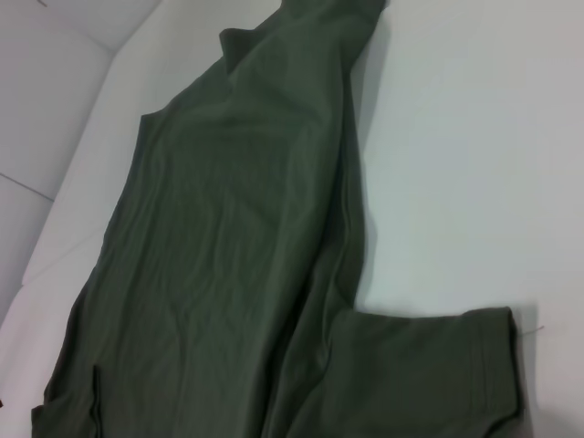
The difference in camera distance, the surface at (241, 245) minus the surface at (435, 136), is 10.4 cm.
Going straight from the surface at (98, 111) to the surface at (545, 416) covers 109.3 cm.
Given the surface at (545, 416) and the surface at (112, 328), the farther one from the lens is the surface at (112, 328).
The real-world distance between the surface at (489, 84) and the surface at (112, 328) is approximately 40.6 cm.
In this image, the depth of the surface at (427, 344) is roughly 24.9 cm.
From the viewpoint of this photo, the surface at (98, 111) is 113.4 cm away.
In camera coordinates, the surface at (489, 84) has a depth of 30.4 cm.
